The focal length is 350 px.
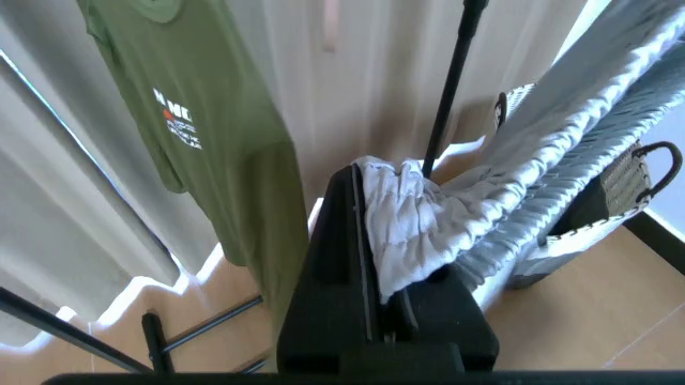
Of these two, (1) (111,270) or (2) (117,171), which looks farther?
(1) (111,270)

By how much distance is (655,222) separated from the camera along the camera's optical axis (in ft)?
3.608

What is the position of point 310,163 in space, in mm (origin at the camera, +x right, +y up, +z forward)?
(-75, 73, 992)

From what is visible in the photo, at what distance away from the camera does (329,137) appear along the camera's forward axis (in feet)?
3.128

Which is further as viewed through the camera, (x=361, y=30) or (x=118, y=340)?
(x=118, y=340)

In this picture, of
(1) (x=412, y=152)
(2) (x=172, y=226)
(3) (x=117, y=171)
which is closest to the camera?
(3) (x=117, y=171)

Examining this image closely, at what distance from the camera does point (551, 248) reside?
2.245ft

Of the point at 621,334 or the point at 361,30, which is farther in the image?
the point at 621,334

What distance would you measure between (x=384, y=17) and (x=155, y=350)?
1.015 metres

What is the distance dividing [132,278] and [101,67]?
0.693 metres

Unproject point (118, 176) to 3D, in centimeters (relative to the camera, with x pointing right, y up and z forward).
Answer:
(-43.3, 2.2, 68.7)

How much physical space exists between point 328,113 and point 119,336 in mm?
848

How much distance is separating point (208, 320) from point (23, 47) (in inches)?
29.97

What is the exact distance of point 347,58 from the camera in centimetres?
79.6

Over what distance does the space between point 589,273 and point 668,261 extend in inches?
10.87

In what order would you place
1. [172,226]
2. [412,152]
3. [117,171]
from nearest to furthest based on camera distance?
[117,171], [172,226], [412,152]

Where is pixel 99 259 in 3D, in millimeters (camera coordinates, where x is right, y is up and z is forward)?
(-620, -186, 899)

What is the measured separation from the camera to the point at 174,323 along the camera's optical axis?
98.7 centimetres

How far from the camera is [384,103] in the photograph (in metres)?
0.957

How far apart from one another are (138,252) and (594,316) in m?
1.282

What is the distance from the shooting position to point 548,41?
1.142 m

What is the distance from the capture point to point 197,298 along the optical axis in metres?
1.031

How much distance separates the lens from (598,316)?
0.986m
